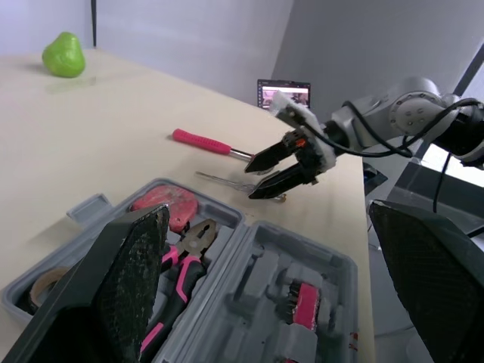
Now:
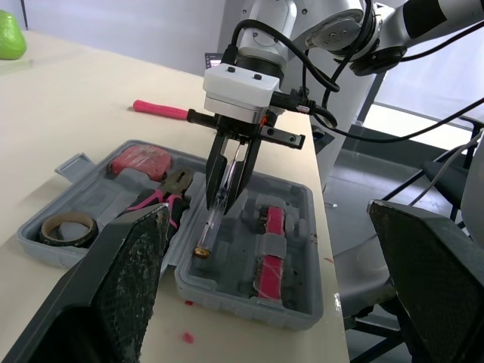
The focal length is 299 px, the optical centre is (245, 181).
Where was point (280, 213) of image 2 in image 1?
[314, 295]
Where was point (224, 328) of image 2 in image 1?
out of view
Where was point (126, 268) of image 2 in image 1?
on the gripper
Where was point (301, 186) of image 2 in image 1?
[344, 257]
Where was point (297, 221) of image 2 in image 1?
[334, 309]
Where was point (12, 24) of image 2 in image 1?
[74, 45]
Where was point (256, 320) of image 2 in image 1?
out of view
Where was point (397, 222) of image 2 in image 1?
on the gripper
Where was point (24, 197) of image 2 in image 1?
[34, 236]
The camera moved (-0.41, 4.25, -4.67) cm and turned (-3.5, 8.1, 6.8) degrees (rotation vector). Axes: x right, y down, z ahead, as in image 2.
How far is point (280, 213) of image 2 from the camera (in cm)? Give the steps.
Same point in image 1: (314, 295)
Lens distortion: small
Corrected for the turn = (314, 295) rotated by (3.5, -8.1, -6.8) degrees = (281, 266)
Shift in y = 266 - 213 = 53 px
Pixels from centre = 266 - 181 = 85 px
Depth = (focal length * move down - pixels from centre * move ahead) / shift = (299 * 4.25 - 85 * (-4.67)) / 53 = (1270.75 - (-396.95)) / 53 = 1667.7 / 53 = 31.5 cm
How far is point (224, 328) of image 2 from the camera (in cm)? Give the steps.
Same point in image 1: out of view, so can't triangulate
Depth by eye ≈ 21.3 cm
